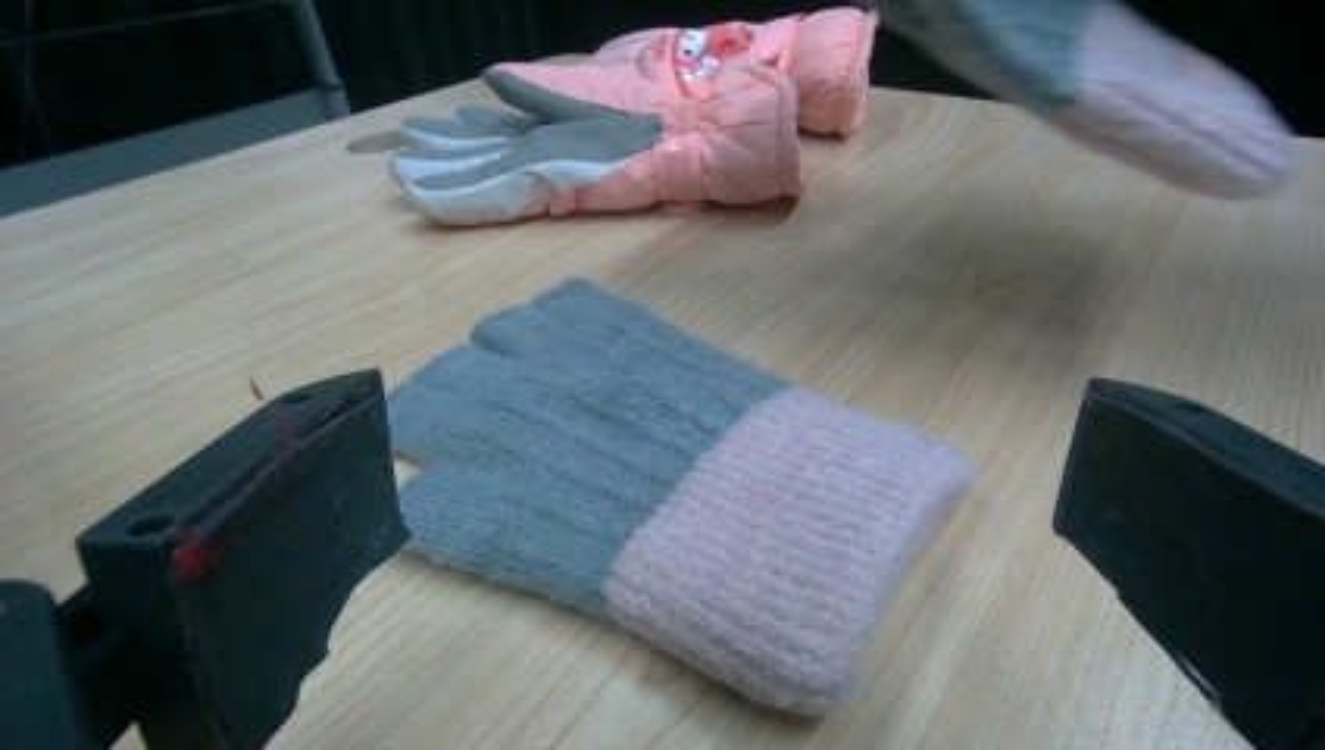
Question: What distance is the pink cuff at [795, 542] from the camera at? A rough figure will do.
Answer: Around 139 mm

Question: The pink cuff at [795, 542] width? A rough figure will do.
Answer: Around 49 mm

